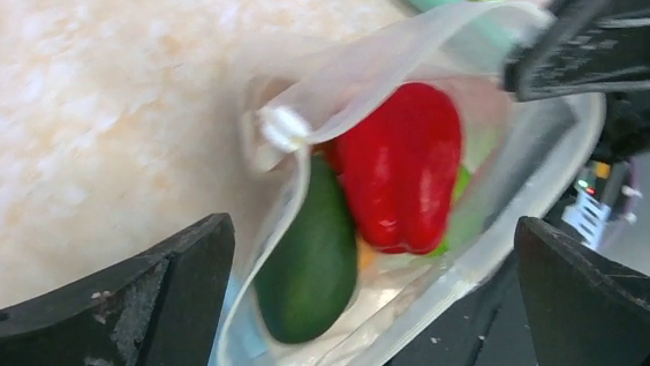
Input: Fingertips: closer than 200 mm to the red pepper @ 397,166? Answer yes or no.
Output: yes
